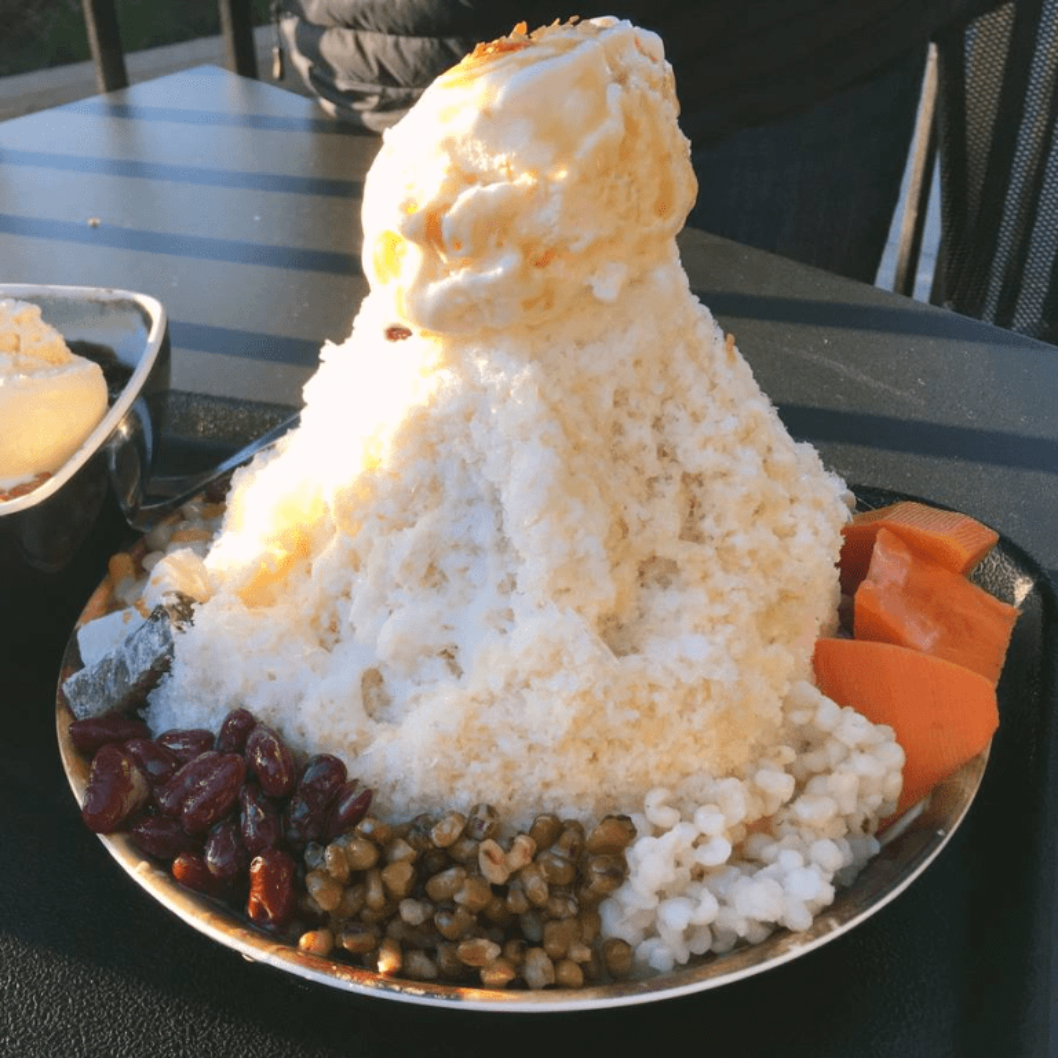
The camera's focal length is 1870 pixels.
Along the camera's viewing axis, the metal plate at (670,985) is 37.9 cm out.
A grasp on the scoop of ice cream at (529,181) requires a jaw opening of about 7.8 cm.
The physical width of the red kidney bean at (113,790) comes out to 1.3 cm.
The physical width of the orange sweet potato chunk at (912,706) comes out to 3.7 cm.
The actual length of the red kidney bean at (113,790) is close to 1.9 cm.
